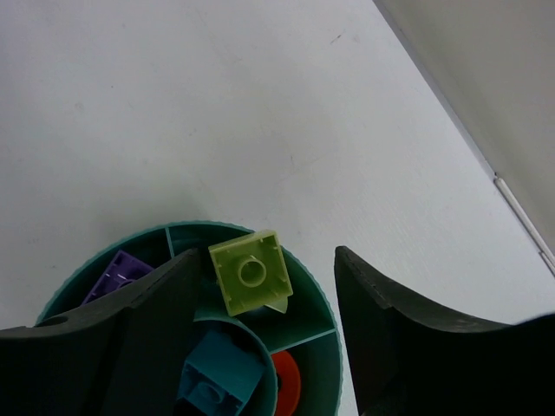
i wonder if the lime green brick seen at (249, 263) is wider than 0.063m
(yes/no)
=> no
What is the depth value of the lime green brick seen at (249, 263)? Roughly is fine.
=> Estimated at 16cm.
